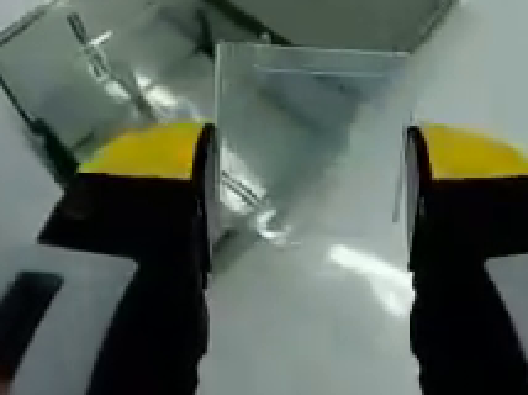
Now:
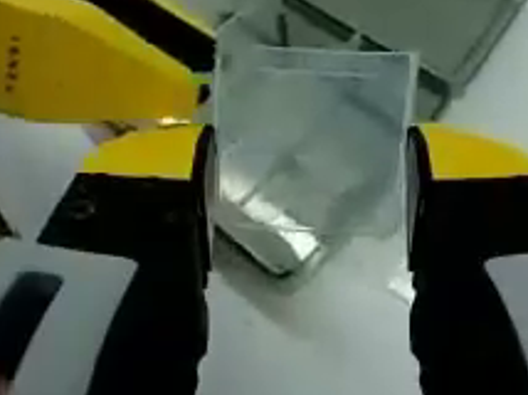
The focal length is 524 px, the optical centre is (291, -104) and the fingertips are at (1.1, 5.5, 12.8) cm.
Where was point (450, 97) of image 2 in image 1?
[369, 94]
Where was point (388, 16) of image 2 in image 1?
[313, 11]
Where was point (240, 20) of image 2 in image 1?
[162, 15]
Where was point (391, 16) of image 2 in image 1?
[315, 11]
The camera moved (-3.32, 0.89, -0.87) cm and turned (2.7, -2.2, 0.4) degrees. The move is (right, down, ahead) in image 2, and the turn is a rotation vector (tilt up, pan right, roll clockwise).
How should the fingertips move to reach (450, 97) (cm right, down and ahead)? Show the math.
Match in image 1: (369, 94)
Lens distortion: too large to triangulate
Depth ≈ 21.8 cm
Right of the camera ≈ 7.2 cm
Down from the camera ≈ 9.2 cm
Offset = (right, down, depth) - fingertips = (7.2, 9.2, 21.8) - (1.1, 5.5, 12.8) = (6.1, 3.7, 9.0) cm
If I closed now, would that point be between the fingertips? no
